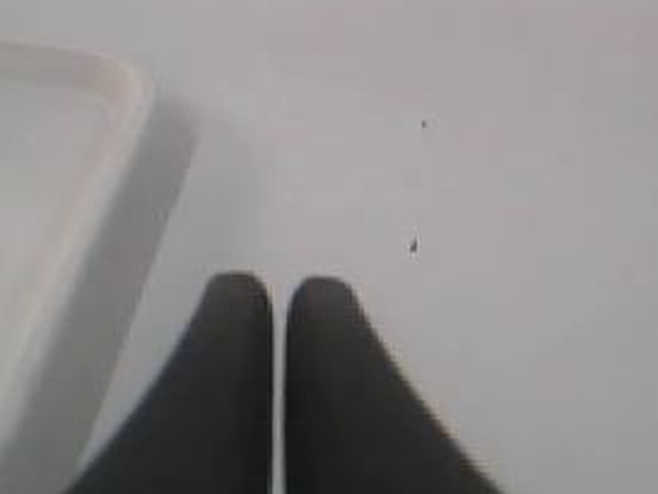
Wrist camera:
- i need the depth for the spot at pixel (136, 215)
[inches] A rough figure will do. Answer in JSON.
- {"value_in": 14}
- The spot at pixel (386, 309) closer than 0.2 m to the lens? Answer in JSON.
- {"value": false}
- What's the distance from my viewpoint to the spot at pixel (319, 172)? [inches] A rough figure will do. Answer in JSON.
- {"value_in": 15}
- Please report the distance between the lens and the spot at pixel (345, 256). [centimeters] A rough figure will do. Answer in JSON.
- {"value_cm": 35}
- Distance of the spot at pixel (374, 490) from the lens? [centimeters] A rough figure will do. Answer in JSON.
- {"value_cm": 8}
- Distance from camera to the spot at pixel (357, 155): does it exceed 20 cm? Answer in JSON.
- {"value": true}
